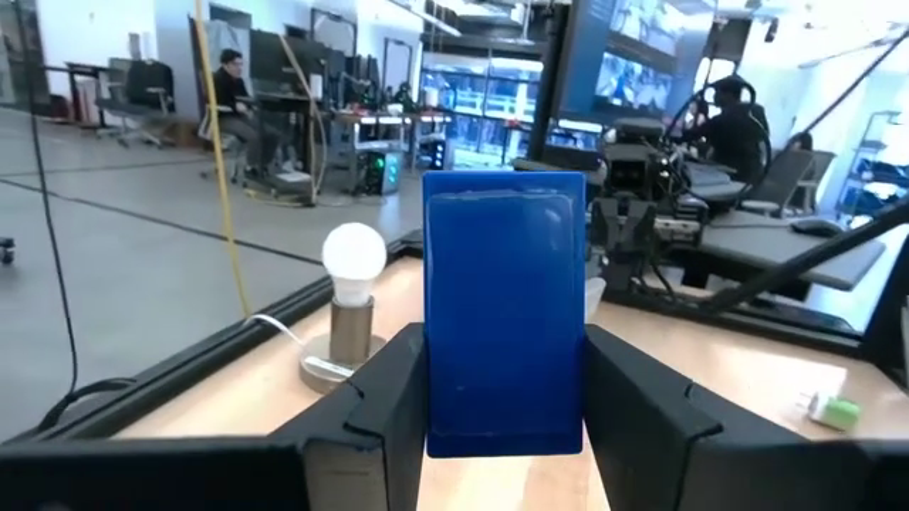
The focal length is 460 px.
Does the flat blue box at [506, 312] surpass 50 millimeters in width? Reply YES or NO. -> NO
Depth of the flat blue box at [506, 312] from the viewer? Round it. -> about 10 centimeters
